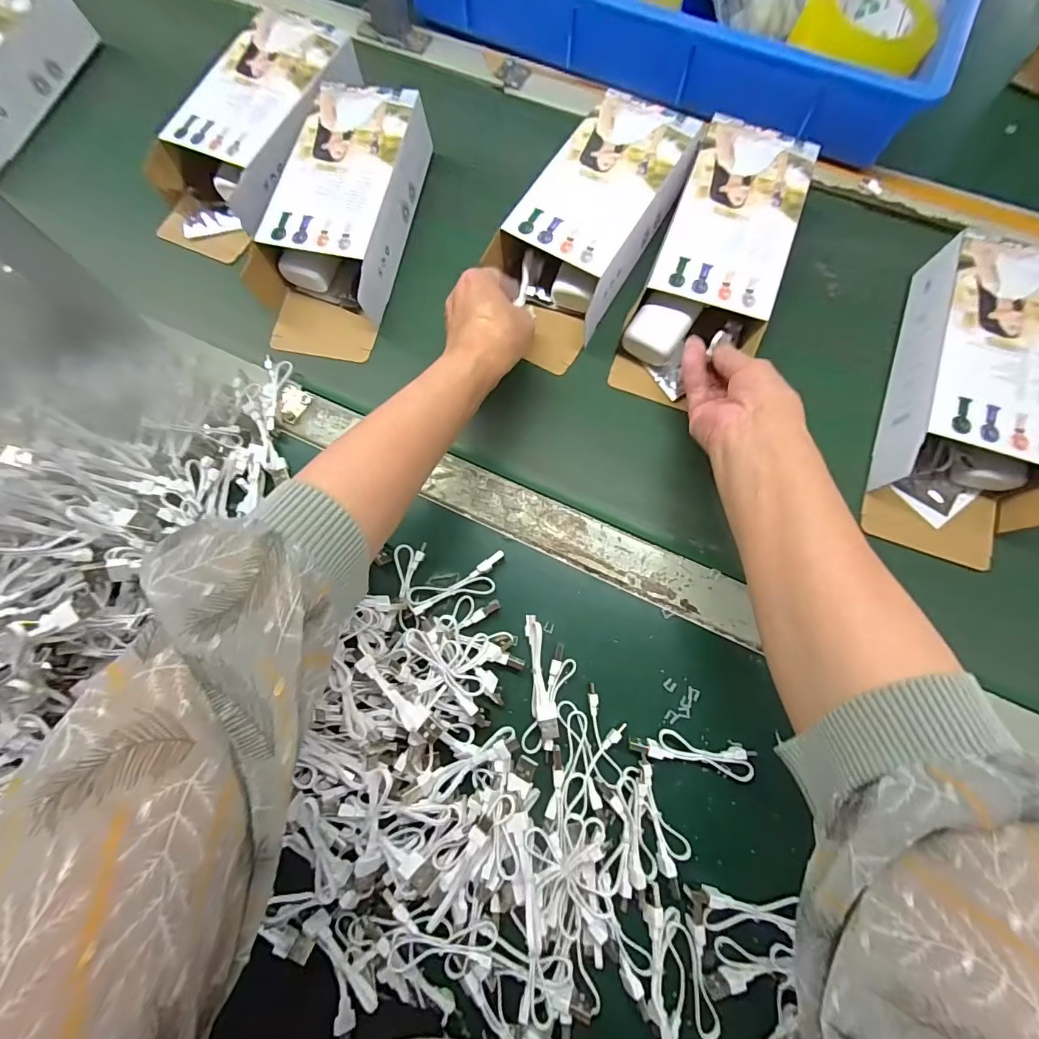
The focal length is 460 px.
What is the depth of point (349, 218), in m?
0.40
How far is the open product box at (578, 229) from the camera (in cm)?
40.5
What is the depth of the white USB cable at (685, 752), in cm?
30.8
